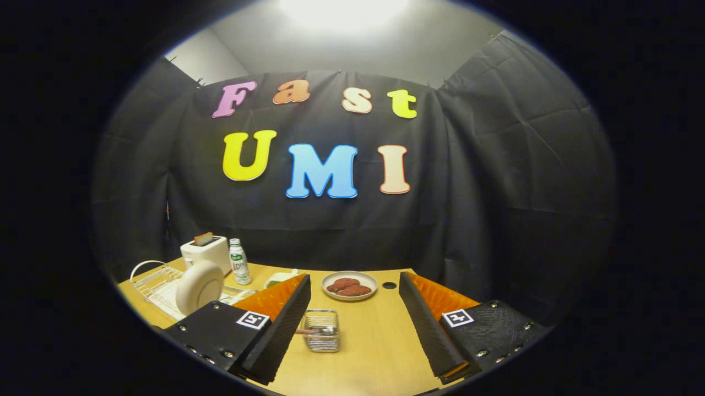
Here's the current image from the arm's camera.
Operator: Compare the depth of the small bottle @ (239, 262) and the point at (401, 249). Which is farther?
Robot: Probably the point at (401, 249).
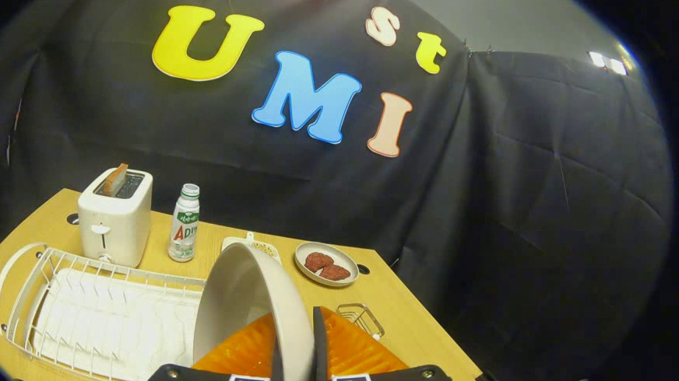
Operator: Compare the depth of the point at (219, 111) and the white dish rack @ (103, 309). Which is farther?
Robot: Probably the point at (219, 111).
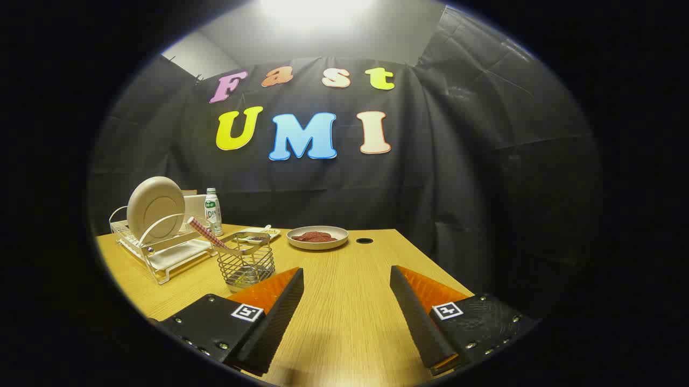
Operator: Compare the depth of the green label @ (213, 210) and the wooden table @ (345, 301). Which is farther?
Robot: Probably the green label.
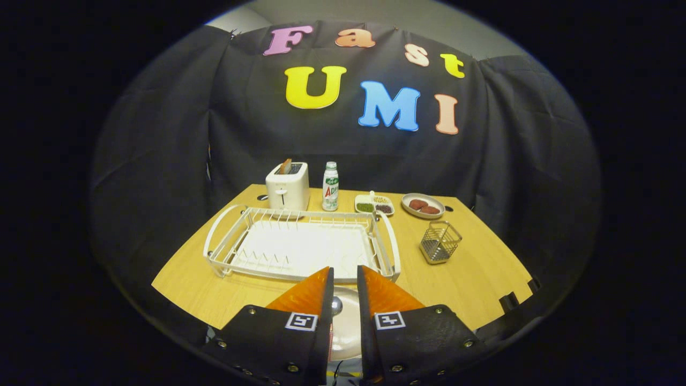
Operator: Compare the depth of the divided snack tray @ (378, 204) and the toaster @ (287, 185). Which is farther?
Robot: Probably the divided snack tray.
